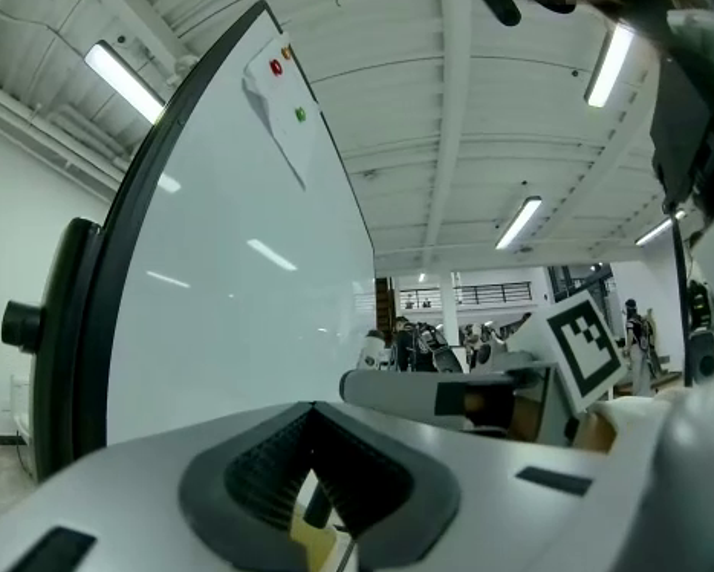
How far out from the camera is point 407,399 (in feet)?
0.433

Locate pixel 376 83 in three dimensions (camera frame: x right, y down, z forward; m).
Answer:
(0.188, -1.353, 1.290)

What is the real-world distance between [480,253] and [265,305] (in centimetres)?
401.9

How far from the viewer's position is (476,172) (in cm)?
212.8

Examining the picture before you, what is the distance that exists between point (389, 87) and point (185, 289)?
72.43 inches

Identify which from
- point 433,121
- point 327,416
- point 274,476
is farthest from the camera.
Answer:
point 433,121

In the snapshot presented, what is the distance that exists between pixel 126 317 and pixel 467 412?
20.4 centimetres

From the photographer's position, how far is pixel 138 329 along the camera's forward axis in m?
0.097

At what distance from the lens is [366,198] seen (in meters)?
2.497

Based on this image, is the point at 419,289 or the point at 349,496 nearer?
the point at 349,496

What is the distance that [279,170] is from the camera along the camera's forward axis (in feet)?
0.932

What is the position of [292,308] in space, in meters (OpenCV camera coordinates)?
(-0.086, 0.030, 0.301)

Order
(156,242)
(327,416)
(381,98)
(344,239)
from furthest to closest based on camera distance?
(381,98)
(344,239)
(156,242)
(327,416)

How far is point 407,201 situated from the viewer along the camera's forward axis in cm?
257.2

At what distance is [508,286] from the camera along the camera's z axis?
13.754 feet

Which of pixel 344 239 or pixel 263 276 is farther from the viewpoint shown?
pixel 344 239

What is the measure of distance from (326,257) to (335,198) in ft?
0.644

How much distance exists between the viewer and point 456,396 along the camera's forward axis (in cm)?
12.4

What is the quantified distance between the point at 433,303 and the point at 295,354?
3.693m

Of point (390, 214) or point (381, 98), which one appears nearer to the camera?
point (381, 98)

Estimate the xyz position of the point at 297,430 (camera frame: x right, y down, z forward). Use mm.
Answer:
(-24, 62, 86)

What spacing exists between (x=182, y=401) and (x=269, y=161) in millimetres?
280

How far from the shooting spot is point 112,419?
7.0cm
